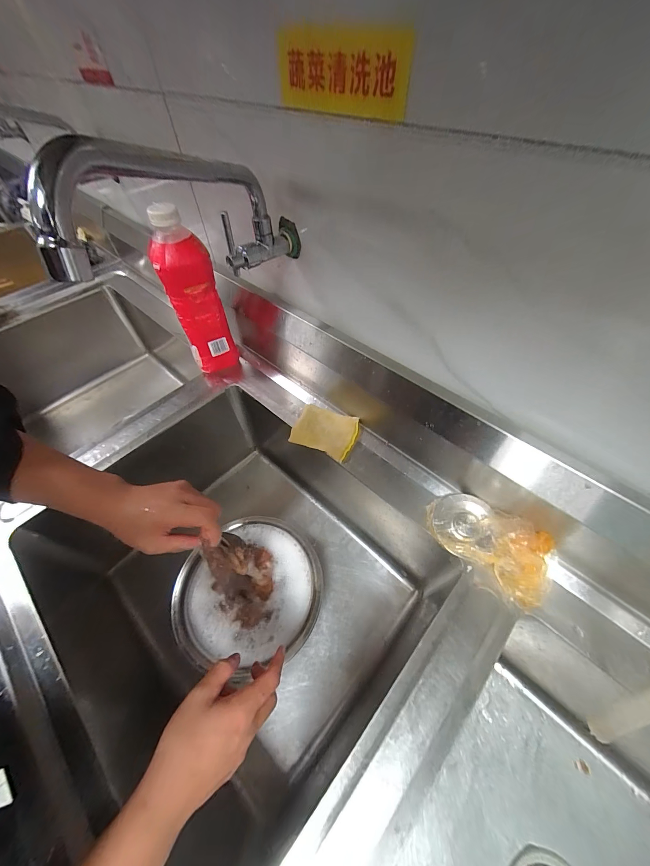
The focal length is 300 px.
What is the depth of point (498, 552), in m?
0.354
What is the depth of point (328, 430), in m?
0.498
